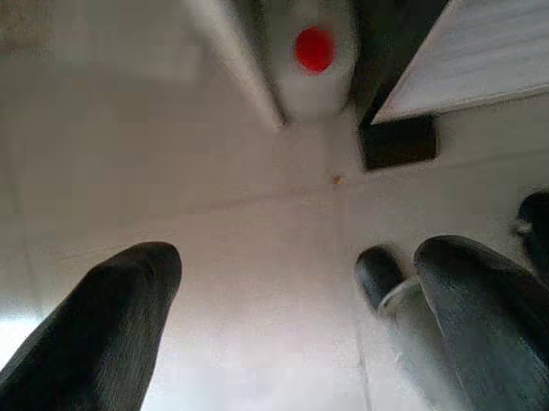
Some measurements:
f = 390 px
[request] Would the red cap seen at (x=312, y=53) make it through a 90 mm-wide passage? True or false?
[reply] True
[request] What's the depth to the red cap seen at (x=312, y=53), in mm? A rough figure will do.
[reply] 384 mm
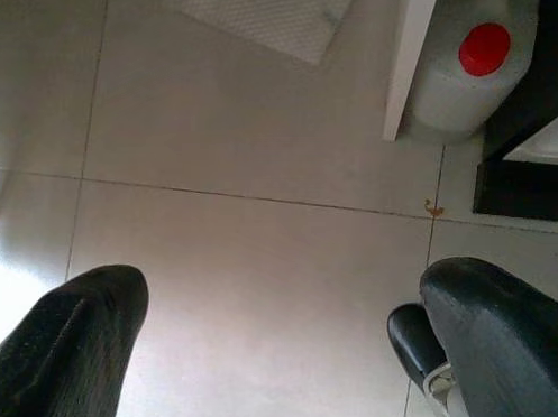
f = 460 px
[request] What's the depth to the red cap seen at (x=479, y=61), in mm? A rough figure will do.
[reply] 414 mm
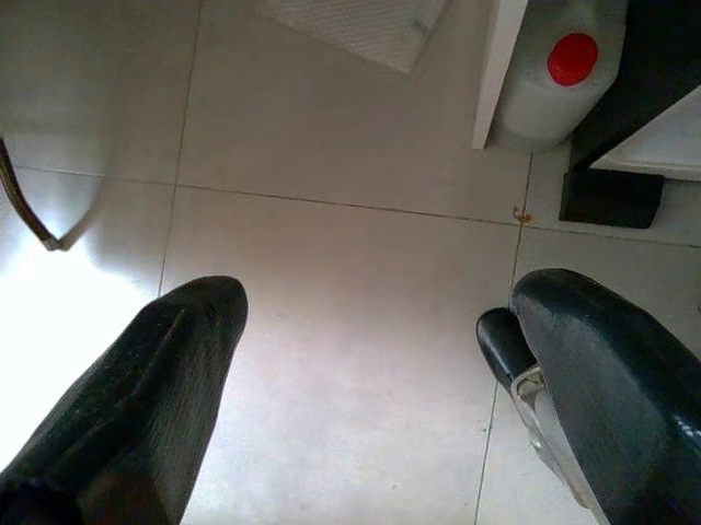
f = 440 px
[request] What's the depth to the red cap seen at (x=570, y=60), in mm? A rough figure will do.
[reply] 403 mm
